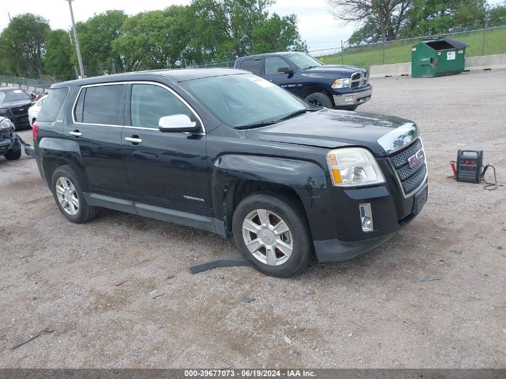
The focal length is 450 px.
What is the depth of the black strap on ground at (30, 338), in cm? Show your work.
Opposite edges: (10, 349), (53, 329)
Physical size ≈ 38.3 cm
Size in pixels = √((53 - 10)² + (349 - 329)²) = 47 px
Distance from the camera = focal length · physical size / size in pixels = 450 · 38.3 / 47 = 366.7 cm
